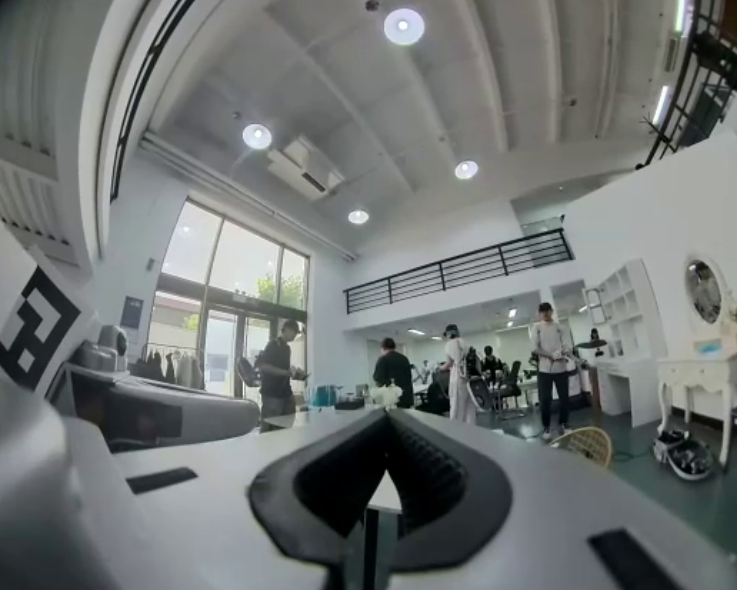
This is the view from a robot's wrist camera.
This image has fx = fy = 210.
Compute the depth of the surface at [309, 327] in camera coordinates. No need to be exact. 557 cm
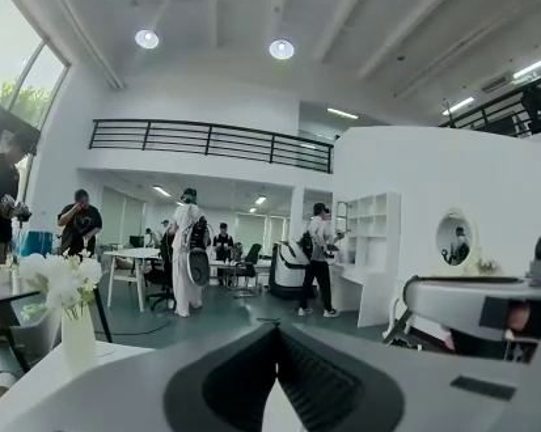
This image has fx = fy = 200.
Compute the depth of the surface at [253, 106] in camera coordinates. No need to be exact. 463 cm
